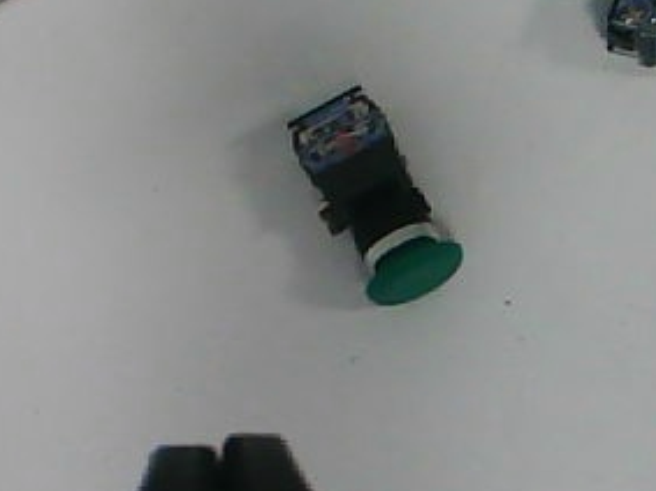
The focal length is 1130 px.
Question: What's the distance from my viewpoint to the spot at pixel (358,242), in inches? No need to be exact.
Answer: roughly 17 inches

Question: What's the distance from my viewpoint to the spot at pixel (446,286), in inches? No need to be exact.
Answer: roughly 17 inches

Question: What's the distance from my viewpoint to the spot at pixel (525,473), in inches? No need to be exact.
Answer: roughly 17 inches

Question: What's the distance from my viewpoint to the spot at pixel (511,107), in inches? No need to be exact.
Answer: roughly 18 inches

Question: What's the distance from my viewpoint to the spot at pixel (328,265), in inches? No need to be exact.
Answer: roughly 18 inches

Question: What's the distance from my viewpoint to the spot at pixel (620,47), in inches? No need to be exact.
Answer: roughly 17 inches

